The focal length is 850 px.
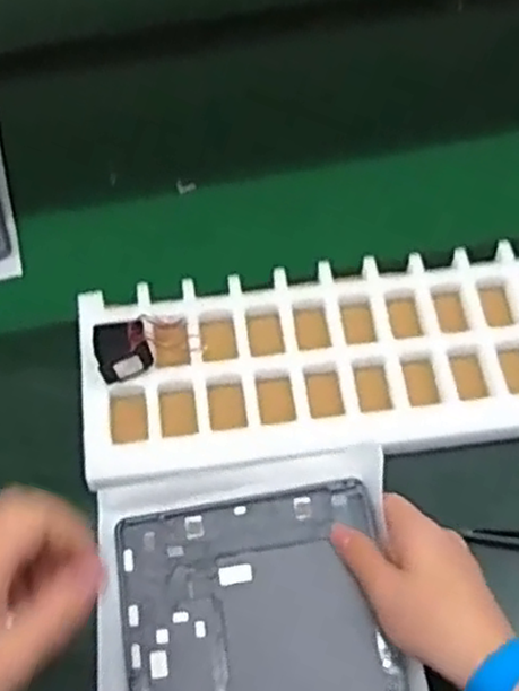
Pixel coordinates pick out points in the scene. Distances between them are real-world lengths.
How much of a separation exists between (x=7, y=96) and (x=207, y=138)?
0.638ft

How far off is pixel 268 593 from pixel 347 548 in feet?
0.188

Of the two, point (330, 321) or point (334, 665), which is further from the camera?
point (330, 321)

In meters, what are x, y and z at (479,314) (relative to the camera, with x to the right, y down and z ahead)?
(0.163, -0.022, 0.640)

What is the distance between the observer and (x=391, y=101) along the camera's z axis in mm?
776

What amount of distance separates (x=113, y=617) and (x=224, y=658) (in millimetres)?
77

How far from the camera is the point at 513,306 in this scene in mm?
642

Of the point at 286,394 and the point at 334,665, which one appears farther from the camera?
the point at 286,394

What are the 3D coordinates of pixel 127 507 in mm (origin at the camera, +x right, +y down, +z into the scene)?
(-90, 110, 567)

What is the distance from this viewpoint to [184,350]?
61.7 cm

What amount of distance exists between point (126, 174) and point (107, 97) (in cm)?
8.5

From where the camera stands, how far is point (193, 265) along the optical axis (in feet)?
2.153

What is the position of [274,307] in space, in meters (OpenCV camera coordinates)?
(0.011, -0.027, 0.640)

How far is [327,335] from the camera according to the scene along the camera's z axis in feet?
2.060

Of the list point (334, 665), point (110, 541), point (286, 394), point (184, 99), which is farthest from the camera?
point (184, 99)

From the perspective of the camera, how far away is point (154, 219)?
70.6 centimetres

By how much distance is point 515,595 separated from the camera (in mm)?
561

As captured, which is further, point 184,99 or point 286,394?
point 184,99

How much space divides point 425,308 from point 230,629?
0.278 metres

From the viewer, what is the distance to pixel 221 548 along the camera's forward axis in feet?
1.791

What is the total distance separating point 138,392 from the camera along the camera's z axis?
600mm

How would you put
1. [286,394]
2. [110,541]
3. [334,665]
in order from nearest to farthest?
[334,665] < [110,541] < [286,394]

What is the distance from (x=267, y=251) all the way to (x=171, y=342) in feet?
0.357
